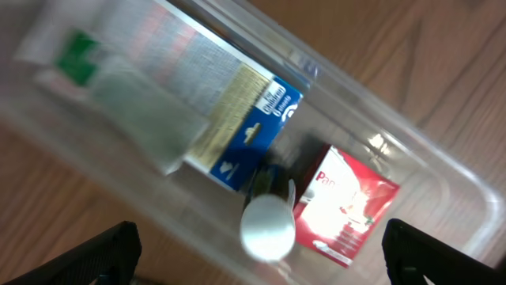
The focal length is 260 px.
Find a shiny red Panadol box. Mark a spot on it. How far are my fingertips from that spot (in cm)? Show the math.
Where the fingertips would meet: pixel (252, 233), depth: about 9.5 cm
Shiny red Panadol box: pixel (345, 202), depth: about 21.4 cm
Ahead = object depth - fingertip depth = 21.4 - 9.5 = 11.9 cm
Right of the fingertips: about 7.6 cm
Down from the fingertips: about 1.6 cm
Straight-line distance = sqrt(ahead^2 + right^2 + down^2) = sqrt(11.9^2 + 7.6^2 + 1.6^2) = 14.2 cm
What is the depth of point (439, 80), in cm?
23.8
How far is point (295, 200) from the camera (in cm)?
21.8
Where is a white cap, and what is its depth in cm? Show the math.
Pixel: (267, 222)
Edge pixels: (268, 194), (268, 261)
Apparent span = 261 - 194 = 67 px
True span: about 3.5 cm
Depth = focal length * true span / apparent span = 260 * 3.5 / 67 = 13.6 cm
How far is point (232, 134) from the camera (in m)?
0.21
